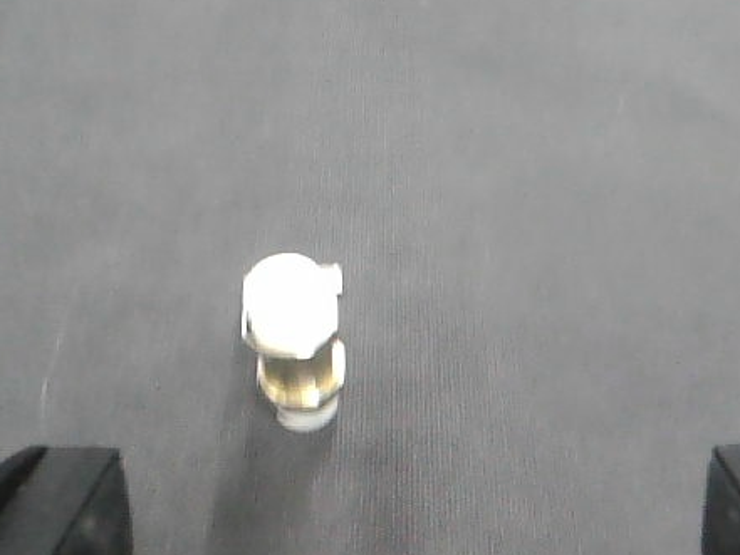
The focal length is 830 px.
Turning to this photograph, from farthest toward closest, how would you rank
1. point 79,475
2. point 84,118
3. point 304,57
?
1. point 304,57
2. point 84,118
3. point 79,475

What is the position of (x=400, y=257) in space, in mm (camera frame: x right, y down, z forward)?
(17, -11, 468)

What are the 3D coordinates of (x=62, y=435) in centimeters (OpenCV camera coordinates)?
(-14.2, 7.3, 39.6)

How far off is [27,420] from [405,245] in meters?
0.21

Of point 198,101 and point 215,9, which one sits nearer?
point 198,101

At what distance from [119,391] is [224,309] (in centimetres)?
6.6

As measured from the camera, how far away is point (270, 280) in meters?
0.34

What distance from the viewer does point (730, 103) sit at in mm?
557

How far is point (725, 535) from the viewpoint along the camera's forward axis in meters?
0.10

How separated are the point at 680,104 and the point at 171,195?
0.34 meters

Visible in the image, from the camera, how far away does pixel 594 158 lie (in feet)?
1.71

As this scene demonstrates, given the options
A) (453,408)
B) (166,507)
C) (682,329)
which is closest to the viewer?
(166,507)

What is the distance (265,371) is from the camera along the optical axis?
0.36 m

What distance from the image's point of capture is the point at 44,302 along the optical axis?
441 millimetres

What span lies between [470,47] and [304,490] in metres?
0.34

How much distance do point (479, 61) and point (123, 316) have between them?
30.0 centimetres

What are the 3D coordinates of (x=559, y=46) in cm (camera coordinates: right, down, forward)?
(13.6, -16.7, 58.8)

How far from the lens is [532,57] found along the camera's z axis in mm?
579

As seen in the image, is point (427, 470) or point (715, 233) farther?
point (715, 233)

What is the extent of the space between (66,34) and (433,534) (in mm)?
416

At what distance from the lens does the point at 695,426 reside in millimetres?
409

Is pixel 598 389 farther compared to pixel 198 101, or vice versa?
pixel 198 101

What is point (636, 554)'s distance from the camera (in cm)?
37.0
